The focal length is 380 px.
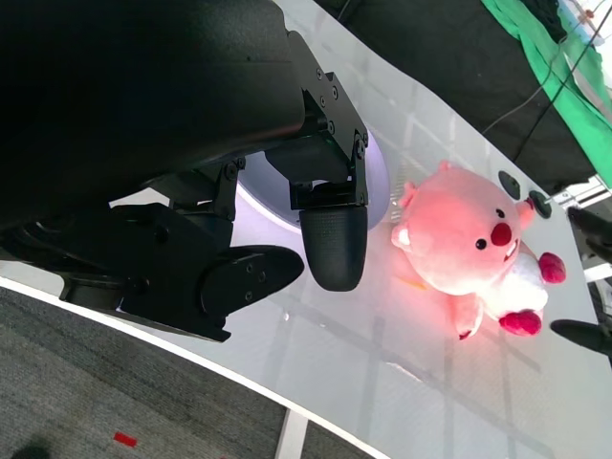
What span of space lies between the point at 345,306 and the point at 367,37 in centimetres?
83.3

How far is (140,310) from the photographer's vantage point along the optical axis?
8.2 centimetres

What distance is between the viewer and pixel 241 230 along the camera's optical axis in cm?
29.7

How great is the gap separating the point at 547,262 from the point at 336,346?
277 millimetres

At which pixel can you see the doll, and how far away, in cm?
(469, 248), 34.1 cm

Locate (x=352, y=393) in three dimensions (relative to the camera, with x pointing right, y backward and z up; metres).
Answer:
(0.032, -0.291, -0.126)

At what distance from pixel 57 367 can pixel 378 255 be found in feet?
2.342

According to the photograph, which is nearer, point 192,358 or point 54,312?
point 192,358

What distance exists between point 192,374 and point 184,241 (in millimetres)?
885

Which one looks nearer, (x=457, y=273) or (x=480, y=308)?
(x=457, y=273)

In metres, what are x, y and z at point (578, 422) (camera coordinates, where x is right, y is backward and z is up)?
(0.326, -0.458, -0.236)

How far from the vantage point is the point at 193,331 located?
3.73 inches

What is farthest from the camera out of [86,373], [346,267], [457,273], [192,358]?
[86,373]

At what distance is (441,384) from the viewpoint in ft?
1.150

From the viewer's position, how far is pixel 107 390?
0.768 m

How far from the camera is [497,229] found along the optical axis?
1.102 ft

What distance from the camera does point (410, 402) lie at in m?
0.321

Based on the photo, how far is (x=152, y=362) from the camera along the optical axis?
838 millimetres
